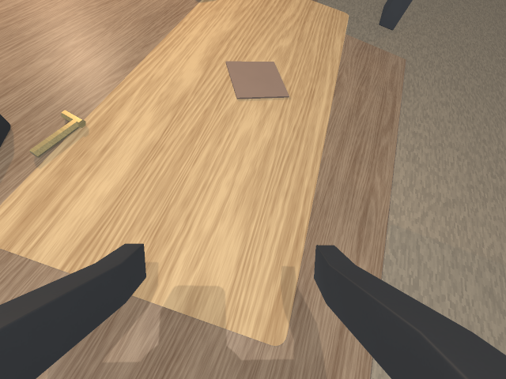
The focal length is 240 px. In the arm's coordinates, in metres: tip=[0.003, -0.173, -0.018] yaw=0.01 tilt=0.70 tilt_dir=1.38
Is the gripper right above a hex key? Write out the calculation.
Hex key: pixel (58, 133)
Going straight down, the gripper lands at: (222, 279)
Gap right in the image ≈ -0.149 m
Gap up in the image ≈ 0.115 m
Image right, in the arm's axes = (cos(yaw), sin(yaw)) = (cos(0.01), sin(0.01)) = (1.000, 0.010)
Image up, in the arm's axes = (-sin(yaw), cos(yaw)) = (-0.010, 1.000)
Move = gap right × image right + gap up × image up = -0.149 × (1.000, 0.010) + 0.115 × (-0.010, 1.000) = (-0.150, 0.114) m
Goal = tip + move = (0.003, -0.173) + (-0.150, 0.114) = (-0.147, -0.059) m
Distance to move = √((-0.150)² + 0.114²) = 0.188 m
Lined up (within 0.02 m)? 0.188 ≥ 0.02, so no
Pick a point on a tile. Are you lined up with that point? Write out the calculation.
Tile: pixel (256, 80)
Going straight down, the gripper lands at: (222, 279)
Gap right in the image ≈ 0.028 m
Gap up in the image ≈ 0.237 m
Image right, in the arm's axes = (cos(yaw), sin(yaw)) = (cos(0.01), sin(0.01)) = (1.000, 0.010)
Image up, in the arm's axes = (-sin(yaw), cos(yaw)) = (-0.010, 1.000)
Move = gap right × image right + gap up × image up = 0.028 × (1.000, 0.010) + 0.237 × (-0.010, 1.000) = (0.026, 0.237) m
Goal = tip + move = (0.003, -0.173) + (0.026, 0.237) = (0.029, 0.064) m
Distance to move = √(0.026² + 0.237²) = 0.238 m
Lined up (within 0.02 m)? 0.238 ≥ 0.02, so no
